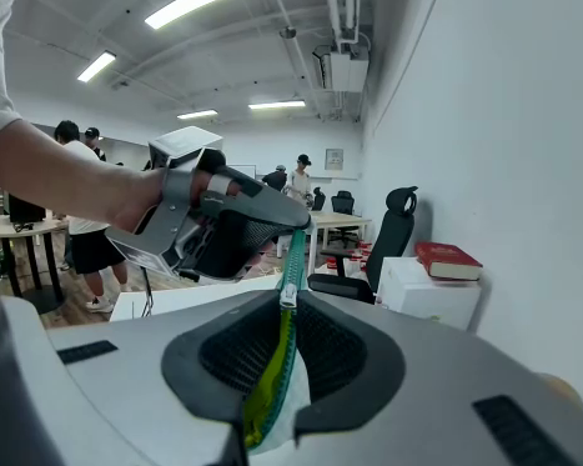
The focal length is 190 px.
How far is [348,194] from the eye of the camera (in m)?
4.160

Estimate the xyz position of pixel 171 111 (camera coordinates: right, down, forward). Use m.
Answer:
(-3.934, -3.794, 4.655)

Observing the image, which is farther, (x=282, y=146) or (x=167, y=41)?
(x=282, y=146)

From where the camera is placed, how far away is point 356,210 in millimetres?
4560

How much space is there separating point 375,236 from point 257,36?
3.529m

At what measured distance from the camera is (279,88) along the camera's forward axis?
3.556 m

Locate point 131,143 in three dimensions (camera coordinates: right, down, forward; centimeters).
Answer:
(-455.3, -236.8, 393.0)

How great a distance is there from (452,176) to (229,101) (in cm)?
545.3

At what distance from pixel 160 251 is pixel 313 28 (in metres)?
3.135

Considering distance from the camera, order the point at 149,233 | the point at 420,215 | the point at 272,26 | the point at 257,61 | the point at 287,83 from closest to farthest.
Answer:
the point at 149,233 → the point at 420,215 → the point at 272,26 → the point at 257,61 → the point at 287,83

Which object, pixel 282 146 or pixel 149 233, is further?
pixel 282 146

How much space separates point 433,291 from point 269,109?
5296mm

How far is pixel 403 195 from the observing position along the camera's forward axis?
95.2 cm

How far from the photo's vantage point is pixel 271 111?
14.682 feet

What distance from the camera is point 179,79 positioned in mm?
3021

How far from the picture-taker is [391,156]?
1792mm

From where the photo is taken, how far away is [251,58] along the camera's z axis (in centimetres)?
252.2
